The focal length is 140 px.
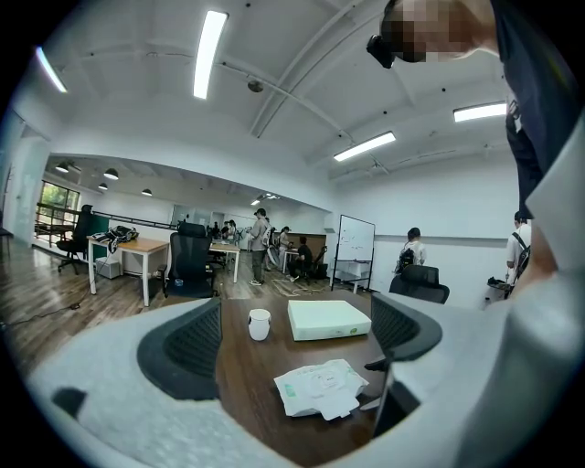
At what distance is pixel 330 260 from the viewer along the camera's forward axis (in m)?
4.052

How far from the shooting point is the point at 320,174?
395.8 cm

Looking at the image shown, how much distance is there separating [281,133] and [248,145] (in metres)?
0.838

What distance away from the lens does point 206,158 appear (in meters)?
2.357

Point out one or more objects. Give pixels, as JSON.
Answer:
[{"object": "pack", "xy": [319, 389]}]

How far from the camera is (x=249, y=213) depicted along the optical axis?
515.0 cm

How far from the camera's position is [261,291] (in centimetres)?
256.7

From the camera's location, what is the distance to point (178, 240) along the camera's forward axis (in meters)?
1.396

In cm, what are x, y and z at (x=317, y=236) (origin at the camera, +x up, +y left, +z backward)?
(-15.7, -76.8, -475.8)

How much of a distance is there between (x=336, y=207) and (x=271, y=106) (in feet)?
10.692

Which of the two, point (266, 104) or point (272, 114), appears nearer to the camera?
point (266, 104)

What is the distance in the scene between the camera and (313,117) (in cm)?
222.9

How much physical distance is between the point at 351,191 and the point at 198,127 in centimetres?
427.5

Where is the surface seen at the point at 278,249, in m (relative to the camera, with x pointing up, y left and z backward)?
(-0.614, 0.583, -4.575)

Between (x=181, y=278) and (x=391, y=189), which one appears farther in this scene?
(x=391, y=189)

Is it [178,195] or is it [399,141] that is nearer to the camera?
[399,141]

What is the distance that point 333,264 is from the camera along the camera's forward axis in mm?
3904

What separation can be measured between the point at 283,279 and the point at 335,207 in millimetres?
2667
